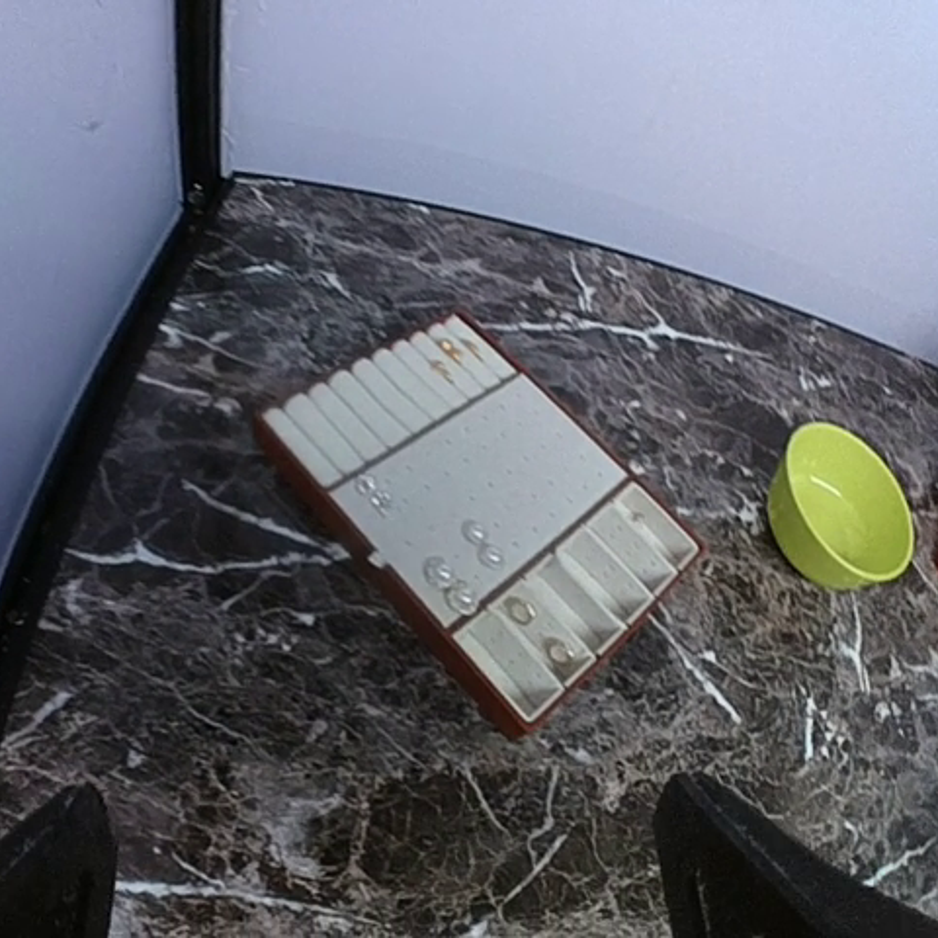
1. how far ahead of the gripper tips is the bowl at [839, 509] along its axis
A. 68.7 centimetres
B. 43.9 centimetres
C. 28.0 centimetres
C. 28.0 centimetres
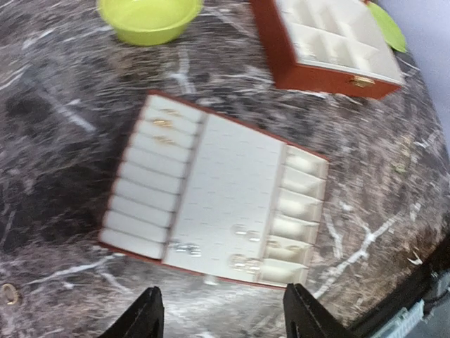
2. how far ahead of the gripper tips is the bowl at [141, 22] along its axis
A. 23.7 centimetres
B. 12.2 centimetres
A. 23.7 centimetres
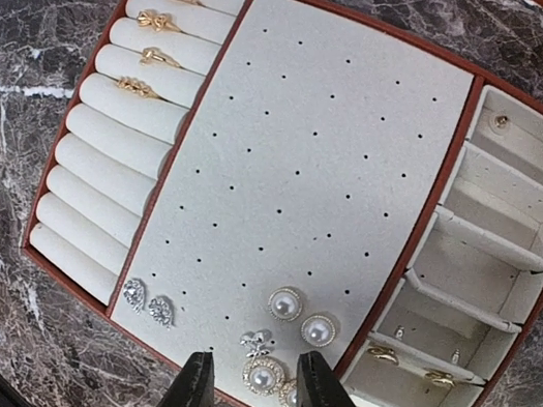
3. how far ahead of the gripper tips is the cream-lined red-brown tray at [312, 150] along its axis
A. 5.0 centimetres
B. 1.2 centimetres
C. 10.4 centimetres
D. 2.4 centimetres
A. 5.0 centimetres
